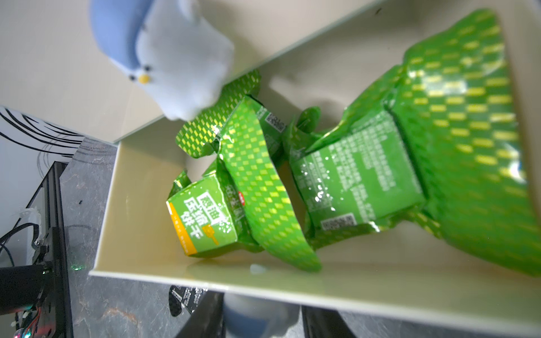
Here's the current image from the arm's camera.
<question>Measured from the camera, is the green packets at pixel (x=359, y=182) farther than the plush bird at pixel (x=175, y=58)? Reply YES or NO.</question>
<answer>YES.</answer>
